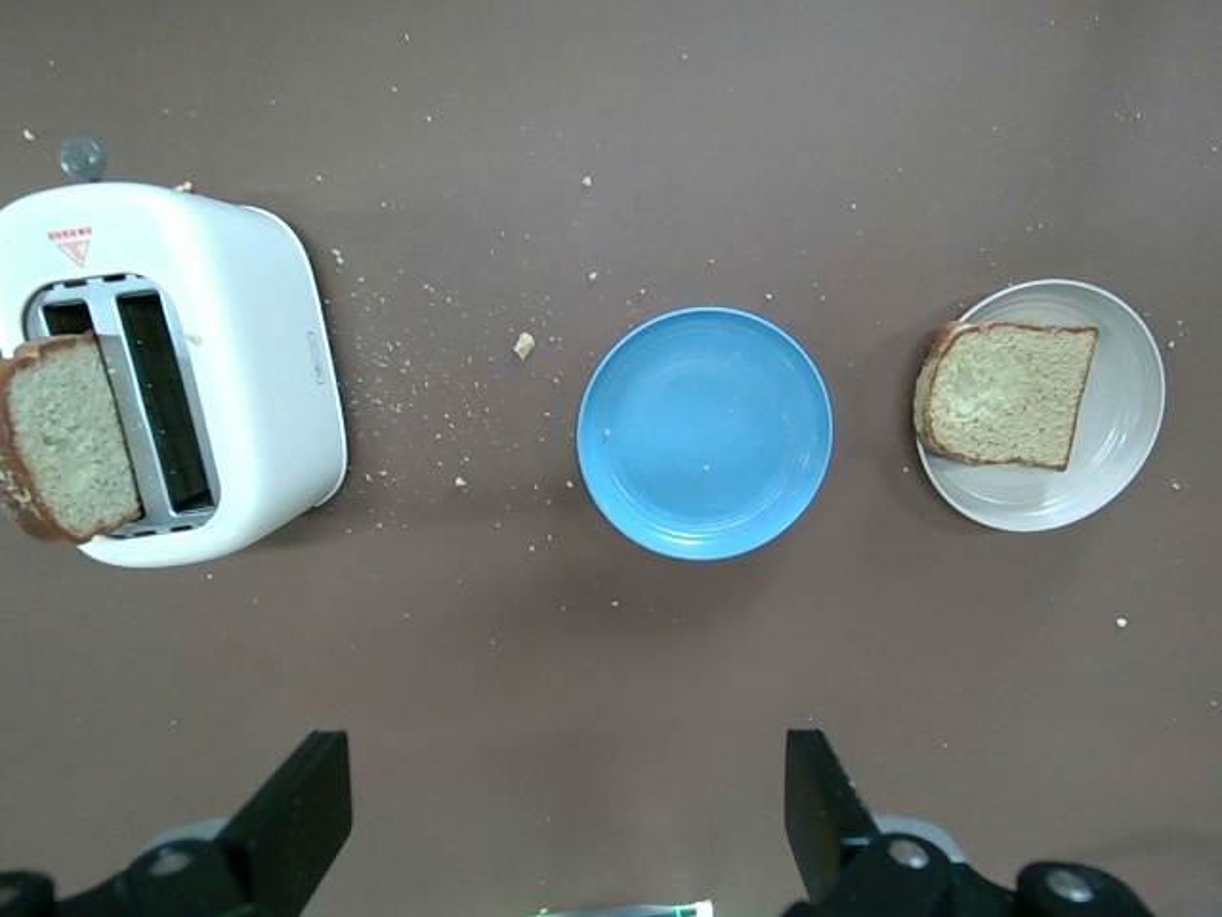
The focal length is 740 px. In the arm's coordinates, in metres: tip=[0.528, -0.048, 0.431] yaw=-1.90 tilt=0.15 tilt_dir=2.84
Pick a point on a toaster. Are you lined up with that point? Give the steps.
Toaster: pixel (193, 287)
Going straight down, the gripper lands at: (601, 420)
Gap right in the image: about -0.223 m
Gap up in the image: about 0.106 m
Image right, in the arm's axes = (cos(yaw), sin(yaw)) = (cos(-1.90), sin(-1.90)) = (-0.323, -0.946)
Image up, in the arm's axes = (-sin(yaw), cos(yaw)) = (0.946, -0.323)
Move = gap right * image right + gap up * image up = -0.223 * (-0.323, -0.946) + 0.106 * (0.946, -0.323) = (0.172, 0.177) m
New position = tip + move = (0.528, -0.048) + (0.172, 0.177) = (0.700, 0.129) m
Length of the move = sqrt(0.172^2 + 0.177^2) = 0.247 m
Lined up (within 0.02 m)? 0.247 >= 0.02, so no
